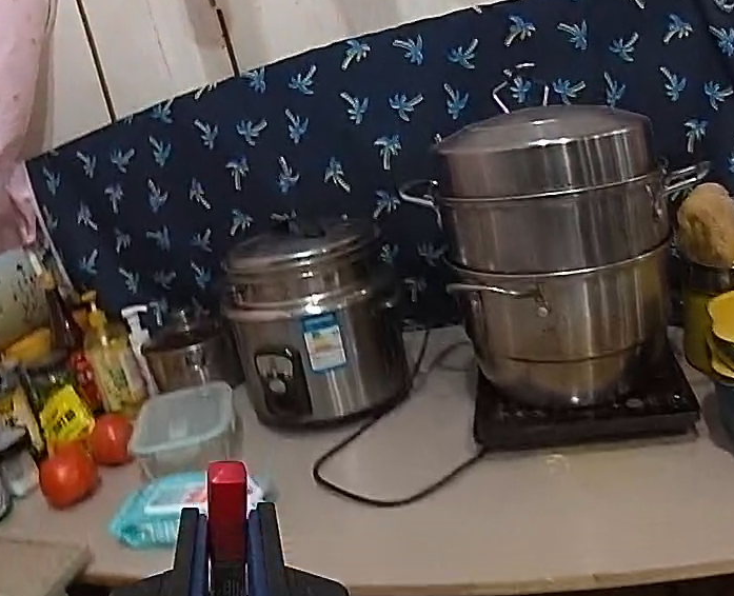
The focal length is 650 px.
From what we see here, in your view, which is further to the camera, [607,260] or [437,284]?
[437,284]

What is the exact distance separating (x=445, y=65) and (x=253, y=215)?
0.431 m

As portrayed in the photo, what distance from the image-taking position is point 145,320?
1.219 m

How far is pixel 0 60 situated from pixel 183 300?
24.23 inches

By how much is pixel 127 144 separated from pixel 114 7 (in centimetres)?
31.6

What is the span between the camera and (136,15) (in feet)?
3.822

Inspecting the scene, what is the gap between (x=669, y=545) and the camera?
0.552m

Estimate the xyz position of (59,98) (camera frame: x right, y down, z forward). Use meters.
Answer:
(-0.635, -0.446, 1.243)

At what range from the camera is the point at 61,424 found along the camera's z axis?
98.3 centimetres

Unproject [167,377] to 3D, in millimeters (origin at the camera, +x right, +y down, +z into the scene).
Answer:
(-349, 139, 1106)

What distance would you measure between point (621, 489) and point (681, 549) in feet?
0.389

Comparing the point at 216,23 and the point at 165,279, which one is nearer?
the point at 216,23

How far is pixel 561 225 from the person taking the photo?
67.3 centimetres

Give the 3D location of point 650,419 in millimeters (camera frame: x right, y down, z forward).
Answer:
(338, 131, 708)

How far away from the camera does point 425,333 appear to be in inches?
47.25

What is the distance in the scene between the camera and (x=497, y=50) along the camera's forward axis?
97.0 cm

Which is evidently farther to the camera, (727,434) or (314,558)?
(727,434)

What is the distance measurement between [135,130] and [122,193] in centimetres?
13.2

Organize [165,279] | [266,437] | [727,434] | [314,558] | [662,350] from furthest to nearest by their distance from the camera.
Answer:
[165,279], [266,437], [662,350], [727,434], [314,558]

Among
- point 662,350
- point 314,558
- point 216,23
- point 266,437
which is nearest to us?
point 314,558

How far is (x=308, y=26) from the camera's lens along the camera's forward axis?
1124 millimetres

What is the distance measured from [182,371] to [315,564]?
1.831ft

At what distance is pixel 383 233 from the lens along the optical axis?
112.2 centimetres
